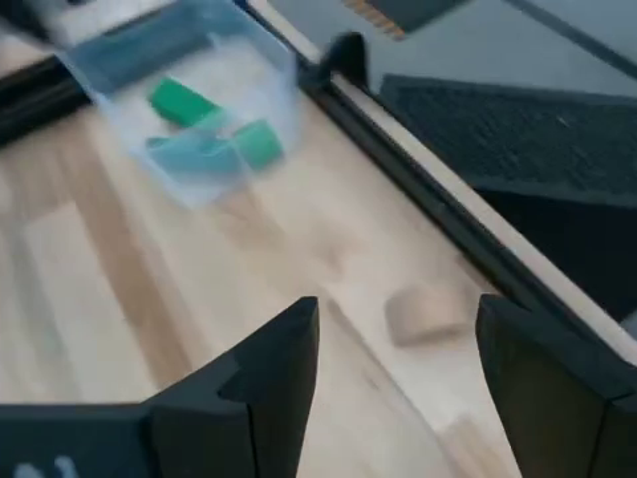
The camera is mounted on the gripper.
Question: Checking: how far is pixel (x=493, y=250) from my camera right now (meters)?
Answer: 0.290 m.

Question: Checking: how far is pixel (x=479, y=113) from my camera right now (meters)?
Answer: 0.718 m.

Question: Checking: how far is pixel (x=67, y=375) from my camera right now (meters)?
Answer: 0.306 m.

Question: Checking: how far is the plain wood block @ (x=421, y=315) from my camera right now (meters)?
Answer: 0.287 m.

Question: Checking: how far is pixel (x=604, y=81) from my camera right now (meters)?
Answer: 1.432 m.

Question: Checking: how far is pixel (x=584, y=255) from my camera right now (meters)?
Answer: 0.704 m.

